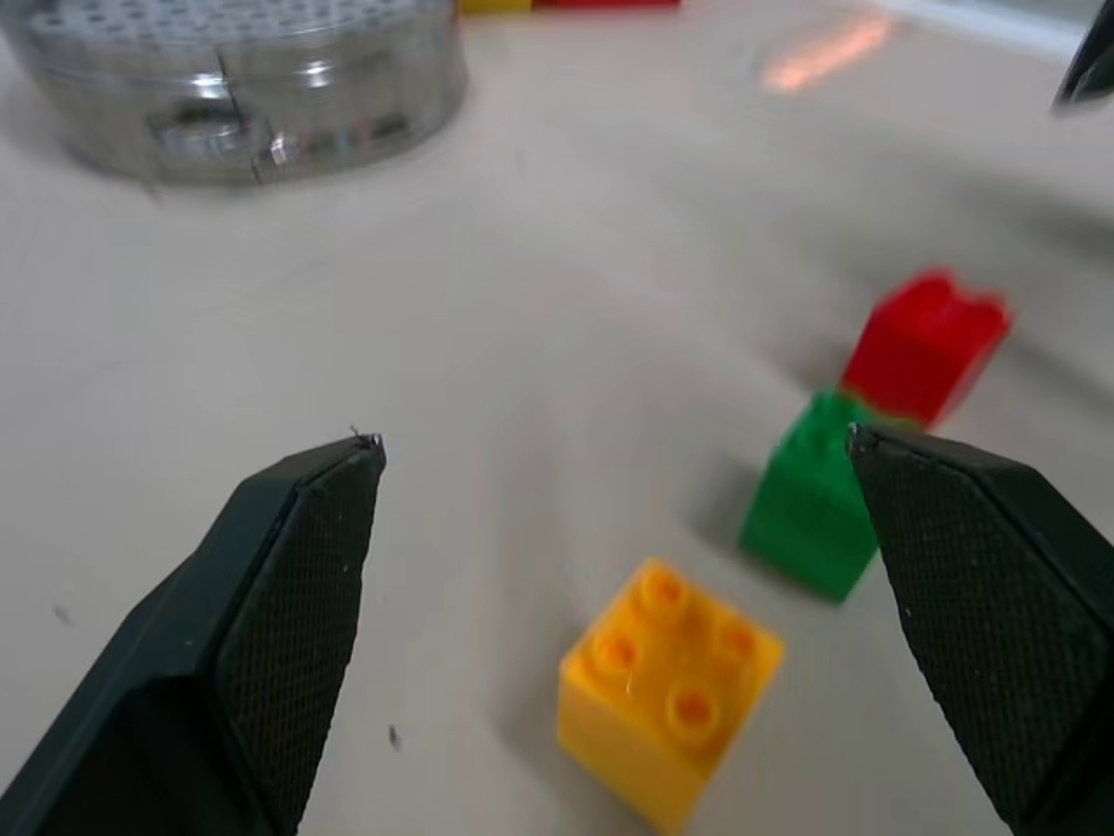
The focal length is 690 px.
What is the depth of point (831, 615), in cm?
16.1
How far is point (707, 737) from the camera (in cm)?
10.9
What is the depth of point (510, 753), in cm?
13.8
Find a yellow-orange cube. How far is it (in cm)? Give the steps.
Location: (671, 688)
Edge pixels: (579, 641), (732, 741)
Apparent span = sqrt((732 - 579)^2 + (741 - 641)^2) = 183 px
Real span ≈ 2.9 cm
Distance = focal length * real span / apparent span = 690 * 2.9 / 183 = 10.9 cm
